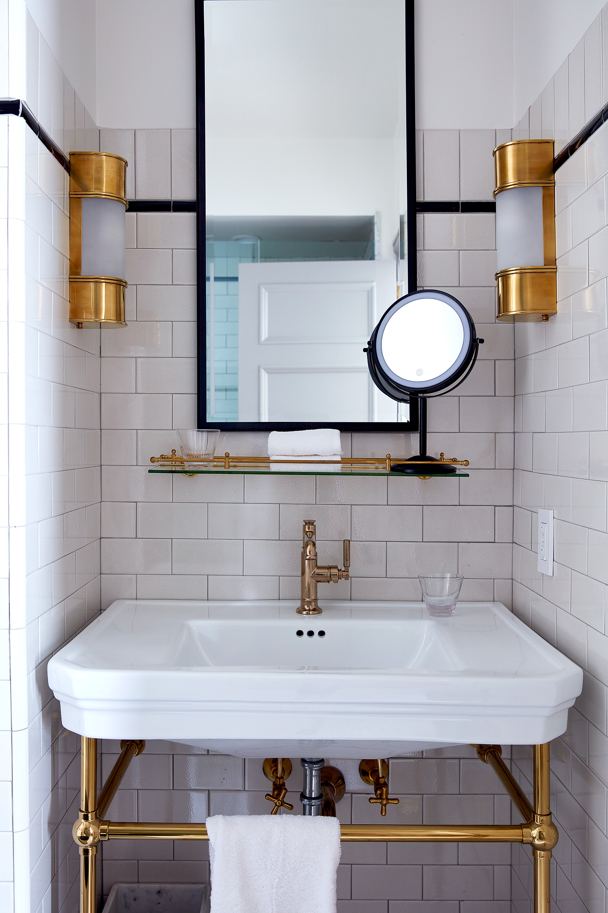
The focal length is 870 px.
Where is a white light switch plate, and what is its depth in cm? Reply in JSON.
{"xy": [546, 542], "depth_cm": 168.7}
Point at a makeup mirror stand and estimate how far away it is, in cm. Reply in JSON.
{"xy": [422, 447], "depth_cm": 183.2}
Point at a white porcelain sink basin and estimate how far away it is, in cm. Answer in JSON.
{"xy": [311, 676], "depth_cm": 143.7}
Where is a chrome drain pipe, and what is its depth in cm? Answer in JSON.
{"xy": [312, 785], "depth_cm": 166.5}
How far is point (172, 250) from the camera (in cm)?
189.0
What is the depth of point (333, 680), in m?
1.434
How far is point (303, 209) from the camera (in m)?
1.868
